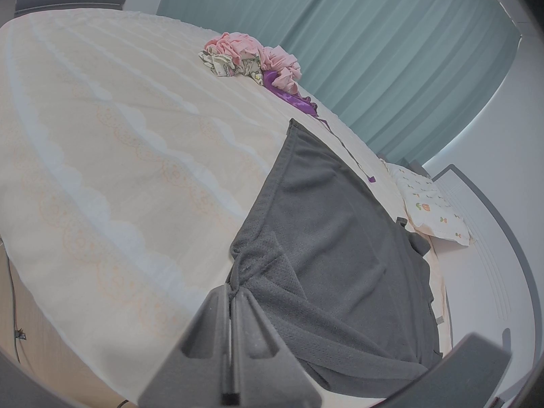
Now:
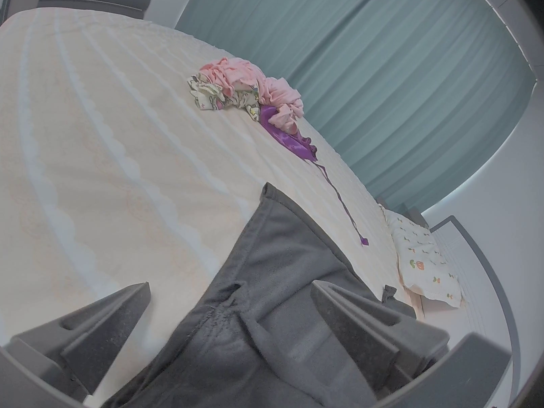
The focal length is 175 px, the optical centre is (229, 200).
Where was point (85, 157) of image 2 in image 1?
[155, 101]
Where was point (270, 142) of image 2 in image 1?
[278, 100]
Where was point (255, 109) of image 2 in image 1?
[259, 75]
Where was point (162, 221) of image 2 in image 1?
[227, 139]
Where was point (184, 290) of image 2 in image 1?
[256, 181]
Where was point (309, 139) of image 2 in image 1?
[308, 98]
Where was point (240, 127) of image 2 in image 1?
[251, 88]
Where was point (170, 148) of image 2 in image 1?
[211, 99]
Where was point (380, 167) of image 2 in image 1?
[377, 124]
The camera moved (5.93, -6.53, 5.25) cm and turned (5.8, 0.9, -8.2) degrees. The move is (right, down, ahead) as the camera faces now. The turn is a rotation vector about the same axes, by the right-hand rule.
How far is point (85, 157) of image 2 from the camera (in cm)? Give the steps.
Same point in image 1: (155, 101)
Lens distortion: too large to triangulate
Estimated depth: about 12.8 cm
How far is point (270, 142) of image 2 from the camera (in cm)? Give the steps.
Same point in image 1: (278, 100)
Lens distortion: too large to triangulate
Estimated depth: about 39.0 cm
